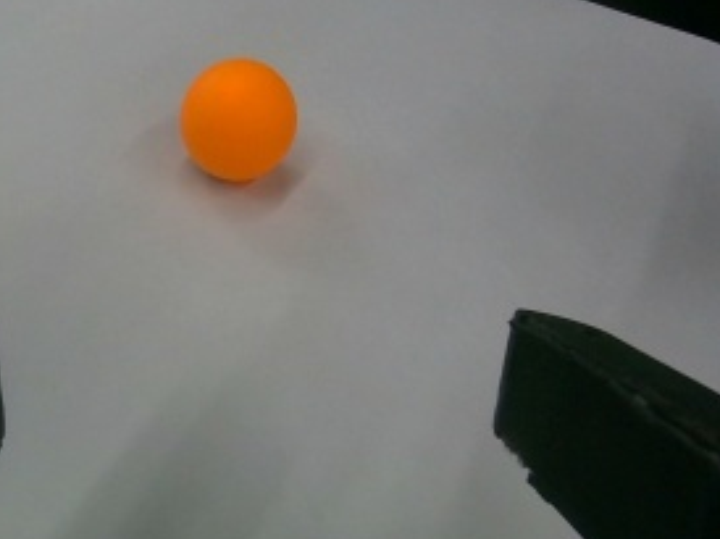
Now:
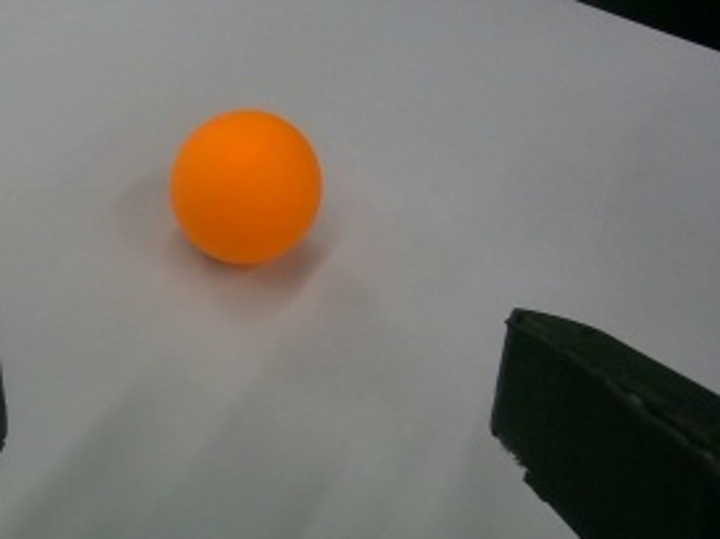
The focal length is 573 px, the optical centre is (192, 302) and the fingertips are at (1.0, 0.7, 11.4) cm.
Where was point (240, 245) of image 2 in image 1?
[235, 166]
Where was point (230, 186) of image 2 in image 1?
[227, 115]
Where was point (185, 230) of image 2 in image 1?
[192, 155]
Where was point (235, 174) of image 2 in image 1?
[230, 106]
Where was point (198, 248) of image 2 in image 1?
[203, 169]
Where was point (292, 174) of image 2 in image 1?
[274, 109]
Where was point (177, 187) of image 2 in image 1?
[185, 122]
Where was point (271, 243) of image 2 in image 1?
[260, 163]
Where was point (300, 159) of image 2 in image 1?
[281, 97]
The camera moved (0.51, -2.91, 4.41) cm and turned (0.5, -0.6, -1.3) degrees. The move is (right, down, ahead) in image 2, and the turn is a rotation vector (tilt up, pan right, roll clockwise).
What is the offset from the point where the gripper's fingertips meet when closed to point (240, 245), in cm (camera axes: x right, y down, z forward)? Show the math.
Match in image 1: (235, 166)
Lens distortion: small
With the camera's turn undone = (235, 166) rotated by (-0.5, 0.6, 1.3) degrees = (244, 172)
Parallax in y = 172 - 245 = -73 px
Pixels from centre = 172 - 302 = -130 px
Depth = (focal length * move down - pixels from centre * move ahead) / parallax = (573 * (-2.91) - (-130) * 4.41) / (-73) = (-1667.43 - (-573.3)) / (-73) = -1094.13 / (-73) = 15.0 cm
Right of the camera = (x - centre x) * depth / focal length = (240 - 192) * 15.0 / 573 = 1.3 cm
Down from the camera = (y - centre y) * depth / focal length = (245 - 302) * 15.0 / 573 = -1.5 cm
Offset = (right, down, depth) - fingertips = (1.3, -1.5, 15.0) - (1.0, 0.7, 11.4) = (0.3, -2.2, 3.6) cm
Between the fingers? no
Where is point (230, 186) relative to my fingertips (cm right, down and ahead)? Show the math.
Match in image 1: (227, 115)
Lens distortion: small
With the camera's turn undone = (227, 115) rotated by (-0.5, 0.6, 1.3) degrees = (237, 121)
Parallax in y = 121 - 186 = -65 px
Pixels from centre = 121 - 302 = -181 px
Depth = (focal length * move down - pixels from centre * move ahead) / parallax = (573 * (-2.91) - (-181) * 4.41) / (-65) = (-1667.43 - (-798.21)) / (-65) = -869.22 / (-65) = 13.4 cm
Right of the camera = (x - centre x) * depth / focal length = (230 - 192) * 13.4 / 573 = 0.9 cm
Down from the camera = (y - centre y) * depth / focal length = (186 - 302) * 13.4 / 573 = -2.7 cm
Offset = (right, down, depth) - fingertips = (0.9, -2.7, 13.4) - (1.0, 0.7, 11.4) = (-0.1, -3.4, 2.0) cm
Between the fingers? no
